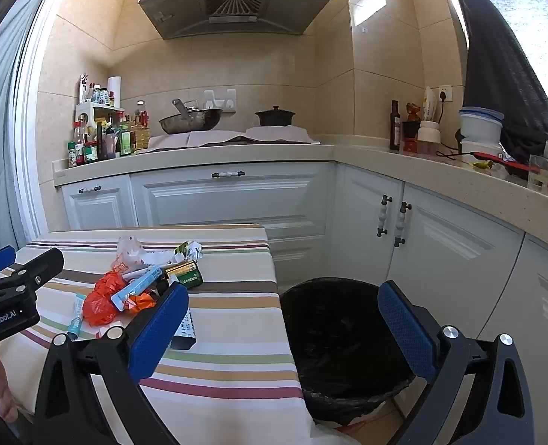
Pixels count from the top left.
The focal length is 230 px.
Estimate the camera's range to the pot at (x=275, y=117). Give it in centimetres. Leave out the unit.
101.5
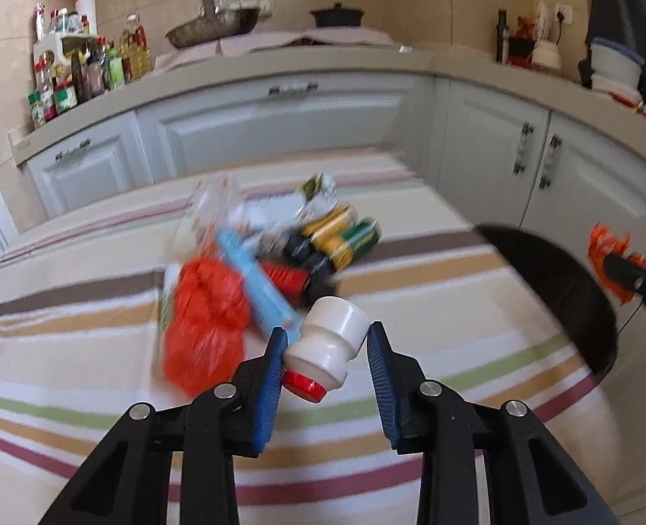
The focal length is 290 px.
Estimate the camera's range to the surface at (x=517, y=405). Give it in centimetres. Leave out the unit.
6.3
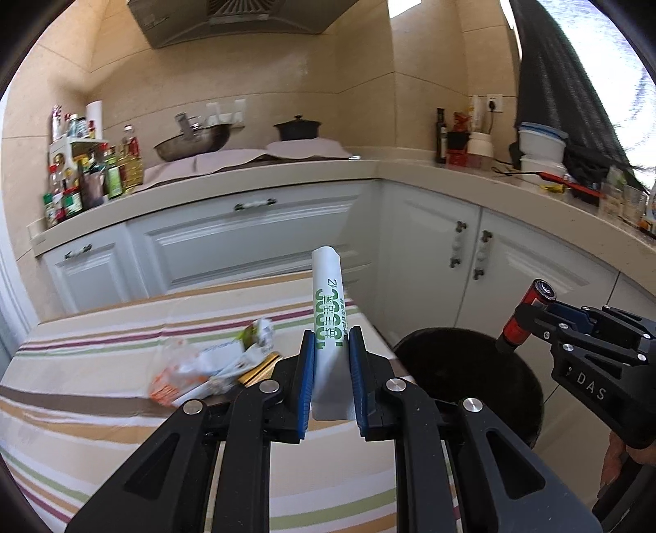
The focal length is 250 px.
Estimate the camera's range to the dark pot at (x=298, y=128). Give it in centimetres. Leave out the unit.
84.4
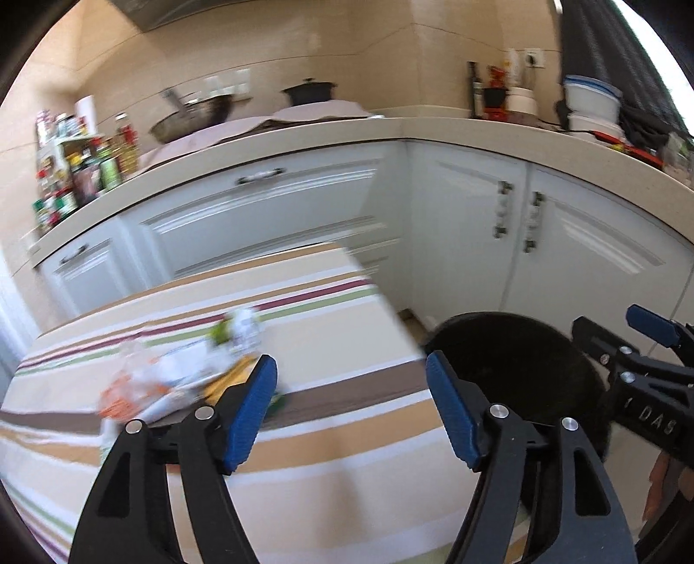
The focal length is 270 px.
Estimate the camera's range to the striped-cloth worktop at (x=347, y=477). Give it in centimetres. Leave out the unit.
13.3
